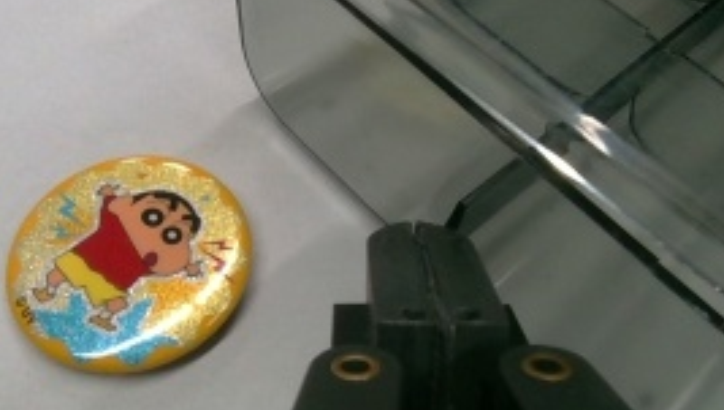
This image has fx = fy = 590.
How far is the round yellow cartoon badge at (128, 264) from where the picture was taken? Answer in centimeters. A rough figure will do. 11 centimeters.
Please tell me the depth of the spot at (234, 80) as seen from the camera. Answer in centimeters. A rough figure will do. 14 centimeters.
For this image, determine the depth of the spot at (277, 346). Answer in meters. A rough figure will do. 0.11 meters.
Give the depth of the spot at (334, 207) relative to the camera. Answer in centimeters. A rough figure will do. 12 centimeters.
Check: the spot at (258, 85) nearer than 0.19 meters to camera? Yes.
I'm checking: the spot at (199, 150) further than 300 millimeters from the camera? No.
